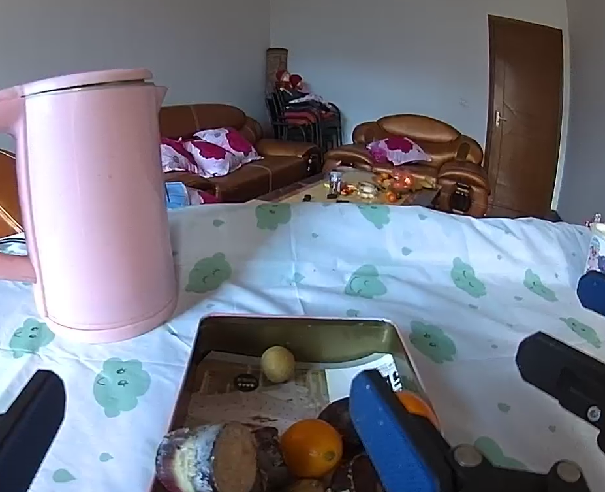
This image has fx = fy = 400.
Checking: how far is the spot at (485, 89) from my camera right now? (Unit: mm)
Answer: approx. 3771 mm
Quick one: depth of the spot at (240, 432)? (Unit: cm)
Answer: approx. 15.8 cm
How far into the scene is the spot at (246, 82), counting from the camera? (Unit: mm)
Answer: approx. 4133 mm
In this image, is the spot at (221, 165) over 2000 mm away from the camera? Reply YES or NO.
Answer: YES
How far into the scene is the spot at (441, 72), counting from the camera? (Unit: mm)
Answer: approx. 3884 mm
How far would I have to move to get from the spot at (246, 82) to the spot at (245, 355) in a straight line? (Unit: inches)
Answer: approx. 169.3 in
